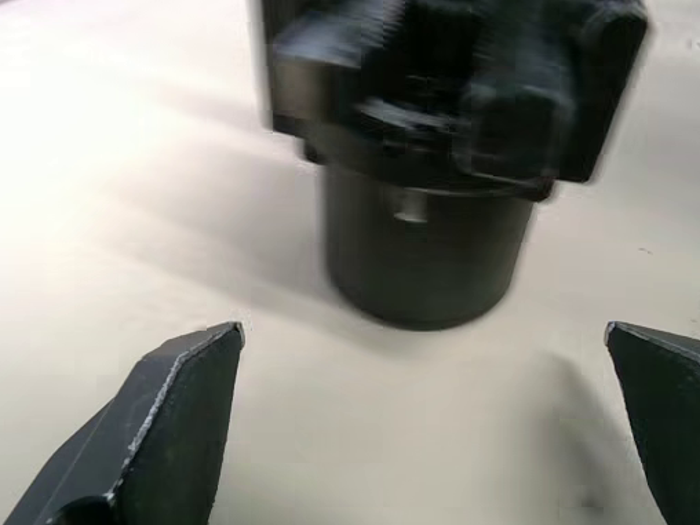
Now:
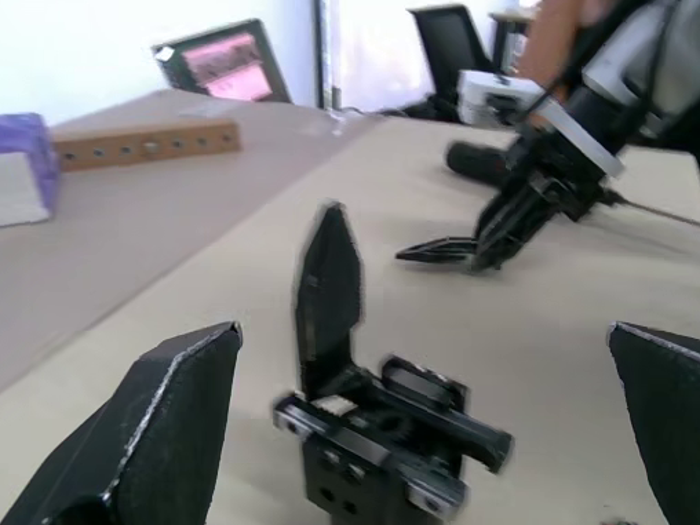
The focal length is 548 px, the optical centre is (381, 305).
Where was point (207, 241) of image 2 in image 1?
out of view
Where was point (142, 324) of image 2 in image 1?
[42, 34]
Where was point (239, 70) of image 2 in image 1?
out of view
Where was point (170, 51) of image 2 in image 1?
out of view
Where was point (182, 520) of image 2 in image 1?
on the gripper
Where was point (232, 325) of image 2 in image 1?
on the gripper
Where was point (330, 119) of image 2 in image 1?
out of view
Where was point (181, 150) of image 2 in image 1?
out of view
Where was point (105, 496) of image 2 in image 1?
on the gripper
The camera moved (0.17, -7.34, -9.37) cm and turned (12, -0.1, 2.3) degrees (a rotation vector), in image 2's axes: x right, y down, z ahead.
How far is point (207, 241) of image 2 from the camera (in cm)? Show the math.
Same point in image 1: out of view, so can't triangulate
Estimated depth ≈ 44.3 cm
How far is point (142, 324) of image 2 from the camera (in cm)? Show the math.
Same point in image 1: (42, 34)
Lens distortion: small
With the camera's turn undone = (42, 34) rotated by (-12, 0.1, -2.3) degrees = (60, 178)
Parallax in y = 178 - 324 = -146 px
Pixels from centre = 178 - 305 = -127 px
Depth = (focal length × move down - pixels from centre × move ahead) / parallax = (548 × (-7.34) - (-127) × (-9.37)) / (-146) = (-4022.32 - 1189.99) / (-146) = -5212.31 / (-146) = 35.7 cm
